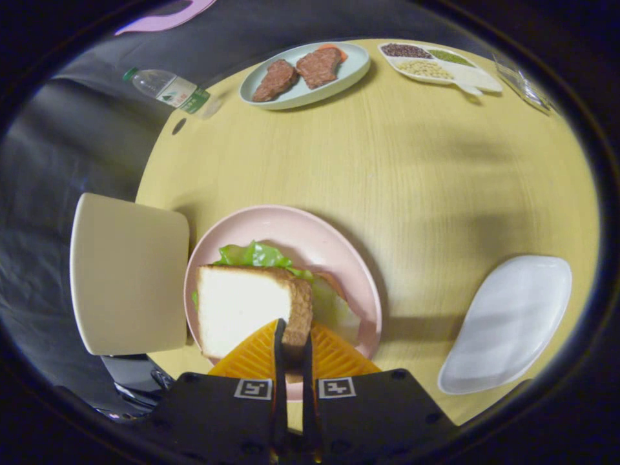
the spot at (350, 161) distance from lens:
7.4 inches
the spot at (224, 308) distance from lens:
5.9 inches
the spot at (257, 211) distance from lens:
7.2 inches
